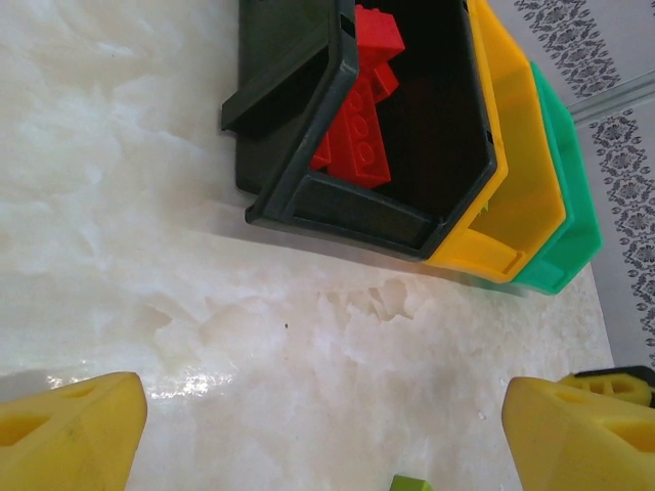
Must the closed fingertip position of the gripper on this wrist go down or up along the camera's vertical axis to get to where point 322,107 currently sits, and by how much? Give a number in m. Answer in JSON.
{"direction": "up", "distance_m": 0.082}

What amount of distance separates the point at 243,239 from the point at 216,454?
0.289 feet

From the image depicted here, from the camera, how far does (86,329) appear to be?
0.429ft

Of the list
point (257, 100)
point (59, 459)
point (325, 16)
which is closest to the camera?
point (59, 459)

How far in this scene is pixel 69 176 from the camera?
13.7cm

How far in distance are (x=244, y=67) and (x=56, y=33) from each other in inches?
3.18

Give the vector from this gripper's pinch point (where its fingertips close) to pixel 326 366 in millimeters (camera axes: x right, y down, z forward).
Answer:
(2, 25, 108)

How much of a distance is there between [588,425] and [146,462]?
13.0 cm

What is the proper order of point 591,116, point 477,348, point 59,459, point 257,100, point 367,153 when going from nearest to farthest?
point 59,459, point 257,100, point 367,153, point 477,348, point 591,116

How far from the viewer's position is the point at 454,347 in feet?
0.967

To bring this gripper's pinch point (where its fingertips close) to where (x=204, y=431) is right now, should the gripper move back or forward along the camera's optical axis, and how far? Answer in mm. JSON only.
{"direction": "forward", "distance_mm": 56}

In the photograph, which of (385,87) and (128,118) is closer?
(128,118)

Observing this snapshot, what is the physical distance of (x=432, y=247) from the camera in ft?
0.738

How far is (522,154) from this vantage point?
31.3 cm

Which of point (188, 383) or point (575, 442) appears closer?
point (575, 442)

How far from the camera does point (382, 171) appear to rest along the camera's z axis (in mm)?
231

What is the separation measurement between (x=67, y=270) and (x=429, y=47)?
227 mm

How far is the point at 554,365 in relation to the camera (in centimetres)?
43.7

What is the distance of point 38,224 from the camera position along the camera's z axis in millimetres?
128

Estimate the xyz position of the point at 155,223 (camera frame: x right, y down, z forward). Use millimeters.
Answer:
(-64, -10, 156)

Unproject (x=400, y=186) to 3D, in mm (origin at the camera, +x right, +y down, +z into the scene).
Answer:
(48, -37, 241)

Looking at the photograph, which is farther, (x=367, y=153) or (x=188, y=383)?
(x=367, y=153)

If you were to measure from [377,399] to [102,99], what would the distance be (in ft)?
0.635

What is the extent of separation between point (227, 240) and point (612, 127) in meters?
0.871

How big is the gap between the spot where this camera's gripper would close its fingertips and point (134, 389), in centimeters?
4.3

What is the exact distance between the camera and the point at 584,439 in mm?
67

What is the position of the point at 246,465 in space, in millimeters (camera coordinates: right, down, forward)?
(-30, 86, 159)
